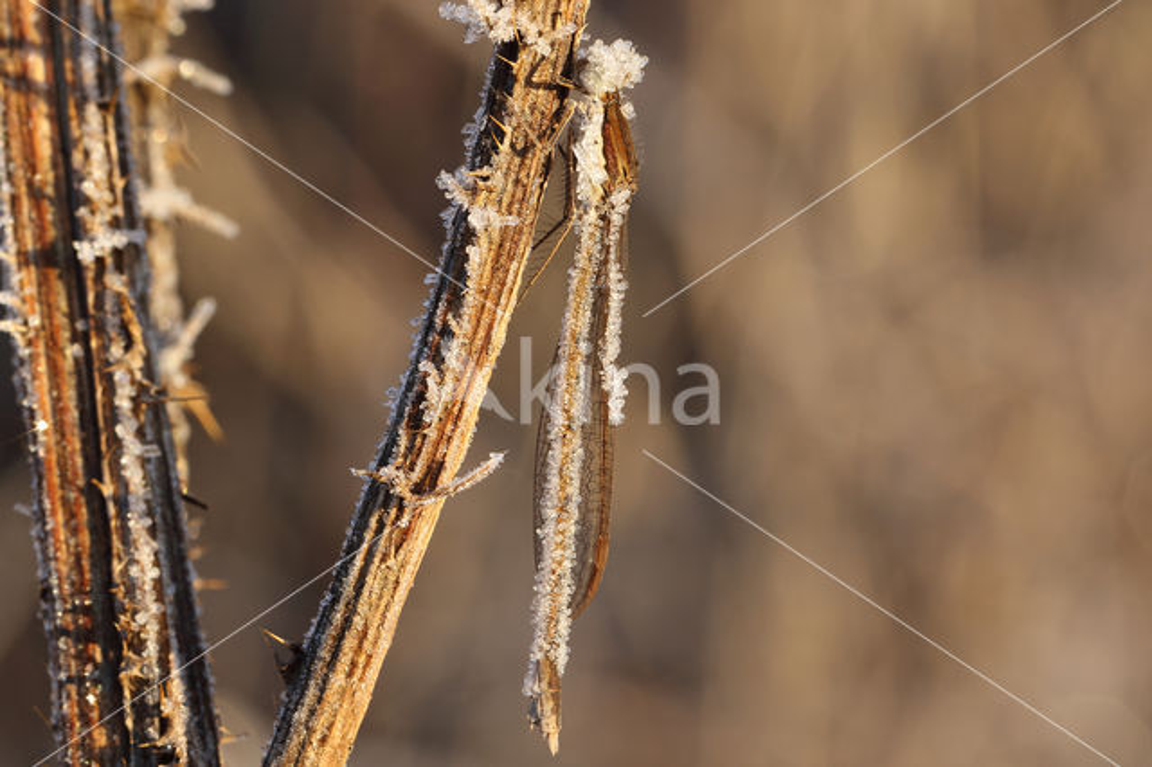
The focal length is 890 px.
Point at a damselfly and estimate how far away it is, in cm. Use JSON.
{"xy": [584, 377], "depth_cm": 4.4}
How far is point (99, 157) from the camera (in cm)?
4.1
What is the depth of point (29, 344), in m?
0.041
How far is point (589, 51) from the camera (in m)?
0.040
